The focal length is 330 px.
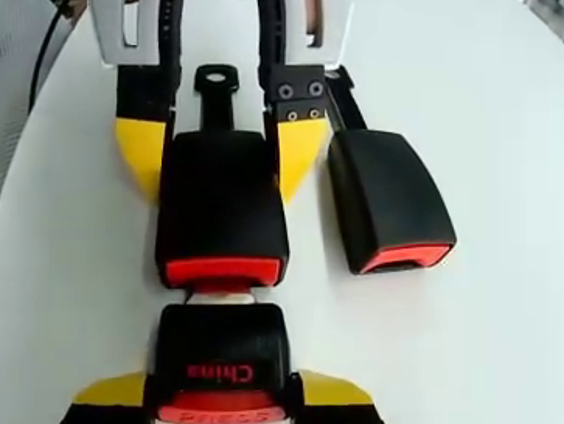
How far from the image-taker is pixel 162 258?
0.115m

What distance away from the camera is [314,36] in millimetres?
116

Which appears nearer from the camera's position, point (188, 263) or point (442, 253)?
point (188, 263)

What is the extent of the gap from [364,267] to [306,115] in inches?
2.72

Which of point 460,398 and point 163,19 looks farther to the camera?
point 460,398

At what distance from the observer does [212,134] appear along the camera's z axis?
14.8 cm

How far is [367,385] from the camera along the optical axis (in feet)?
0.415

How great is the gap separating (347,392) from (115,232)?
4.71 inches

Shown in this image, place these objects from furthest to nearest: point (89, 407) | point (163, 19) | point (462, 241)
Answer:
point (462, 241)
point (163, 19)
point (89, 407)

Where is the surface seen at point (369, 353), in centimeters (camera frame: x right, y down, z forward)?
(4.1, 6.1, 13.4)

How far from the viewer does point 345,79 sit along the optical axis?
0.703 ft

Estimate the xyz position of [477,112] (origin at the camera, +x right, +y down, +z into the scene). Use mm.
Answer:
(185, -92, 255)

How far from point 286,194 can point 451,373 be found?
12.3 cm

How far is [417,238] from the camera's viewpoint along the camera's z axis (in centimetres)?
13.6

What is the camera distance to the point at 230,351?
0.107 metres

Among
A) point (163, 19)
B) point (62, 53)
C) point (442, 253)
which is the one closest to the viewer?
point (163, 19)

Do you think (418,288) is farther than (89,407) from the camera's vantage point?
Yes

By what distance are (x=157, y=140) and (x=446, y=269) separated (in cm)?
15.8

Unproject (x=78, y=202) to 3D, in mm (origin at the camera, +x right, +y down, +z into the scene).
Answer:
(-101, -6, 142)

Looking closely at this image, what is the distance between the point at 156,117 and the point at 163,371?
0.314ft

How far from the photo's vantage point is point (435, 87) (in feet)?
0.840

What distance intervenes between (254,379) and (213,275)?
4.3cm

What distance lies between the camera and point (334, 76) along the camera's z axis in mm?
212
